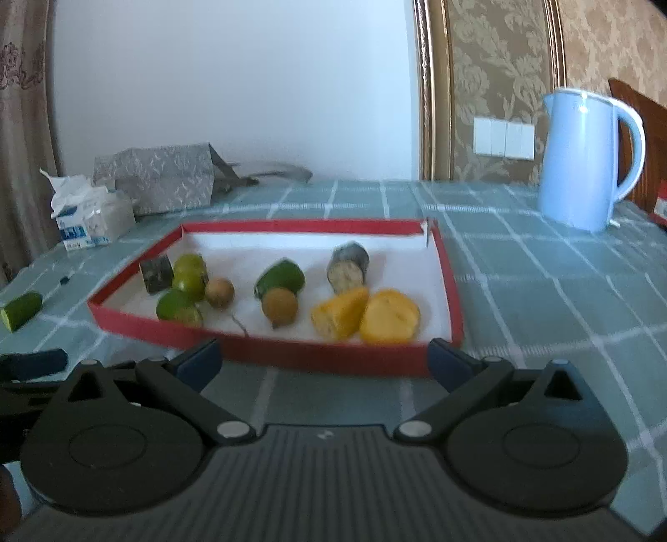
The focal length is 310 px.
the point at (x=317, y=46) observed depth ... 64.3 cm.
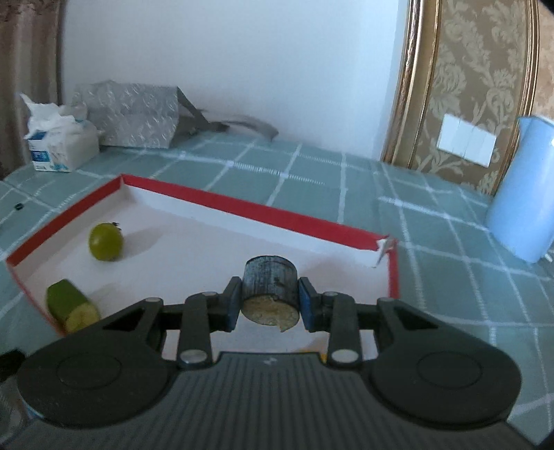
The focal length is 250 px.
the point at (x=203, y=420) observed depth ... 3.6 cm.
